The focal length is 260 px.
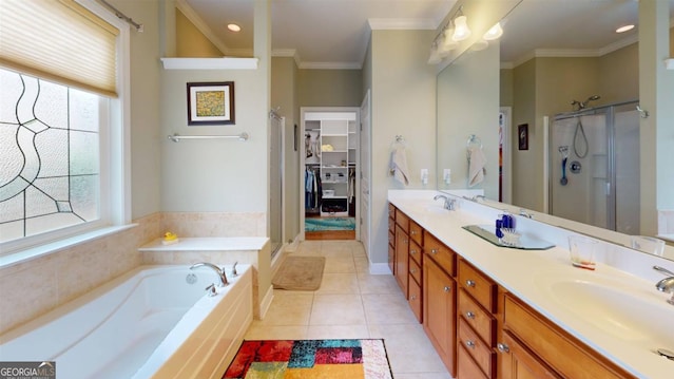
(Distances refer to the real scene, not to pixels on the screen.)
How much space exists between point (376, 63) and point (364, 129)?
3.06ft

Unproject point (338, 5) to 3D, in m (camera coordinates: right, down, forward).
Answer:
(0.01, -1.87, 2.70)

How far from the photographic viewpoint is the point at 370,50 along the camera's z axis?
121 inches

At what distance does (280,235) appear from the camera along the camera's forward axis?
11.3ft

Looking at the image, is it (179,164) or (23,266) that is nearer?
(23,266)

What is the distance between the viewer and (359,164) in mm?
4238

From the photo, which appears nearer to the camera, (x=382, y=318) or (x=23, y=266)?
(x=23, y=266)

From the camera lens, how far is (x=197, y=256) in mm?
2105

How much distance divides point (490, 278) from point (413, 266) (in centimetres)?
104

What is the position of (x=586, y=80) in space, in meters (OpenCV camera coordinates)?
(1.20, -0.52, 1.26)

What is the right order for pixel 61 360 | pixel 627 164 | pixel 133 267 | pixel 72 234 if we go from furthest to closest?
pixel 133 267
pixel 72 234
pixel 61 360
pixel 627 164

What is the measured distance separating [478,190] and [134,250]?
285 centimetres

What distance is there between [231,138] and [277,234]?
56.7 inches

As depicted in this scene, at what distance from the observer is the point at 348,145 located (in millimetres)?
6564

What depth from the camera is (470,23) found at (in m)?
2.34

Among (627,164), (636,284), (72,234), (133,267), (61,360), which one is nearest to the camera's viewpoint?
(636,284)

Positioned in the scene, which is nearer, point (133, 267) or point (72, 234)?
point (72, 234)

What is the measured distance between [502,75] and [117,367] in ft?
10.1

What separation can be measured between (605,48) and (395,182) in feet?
6.62

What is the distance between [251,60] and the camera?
2301mm

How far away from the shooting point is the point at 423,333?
2.01 meters

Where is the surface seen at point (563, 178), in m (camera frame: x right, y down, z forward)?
(1.25, -0.06, 1.46)

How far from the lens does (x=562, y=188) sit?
1.46 metres
